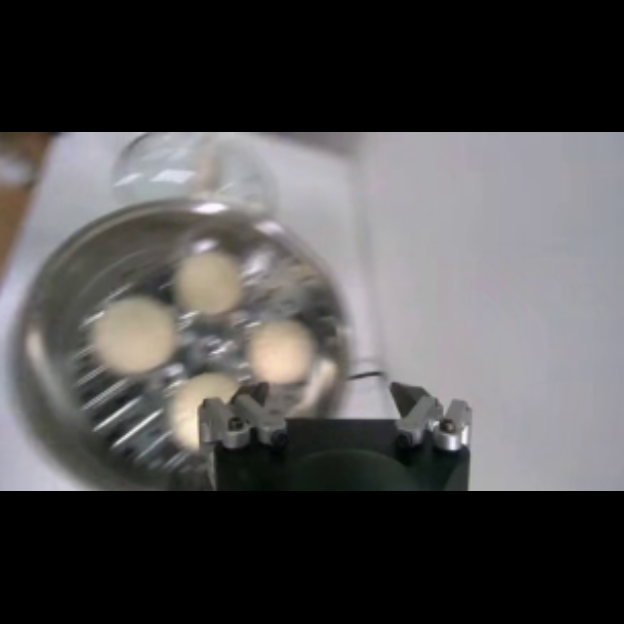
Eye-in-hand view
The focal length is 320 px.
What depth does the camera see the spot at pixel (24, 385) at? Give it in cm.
24.6

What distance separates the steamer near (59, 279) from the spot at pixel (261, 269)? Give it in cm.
20.6

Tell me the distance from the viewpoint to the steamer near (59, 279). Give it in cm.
29.2

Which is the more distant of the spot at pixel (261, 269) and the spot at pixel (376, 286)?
spot at pixel (376, 286)

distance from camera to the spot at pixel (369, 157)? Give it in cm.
75.6

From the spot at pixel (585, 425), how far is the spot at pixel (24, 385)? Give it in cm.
49.1

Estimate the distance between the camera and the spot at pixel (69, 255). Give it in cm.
28.7

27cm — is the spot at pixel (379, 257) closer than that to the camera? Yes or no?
no

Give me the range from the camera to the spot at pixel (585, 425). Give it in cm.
30.4

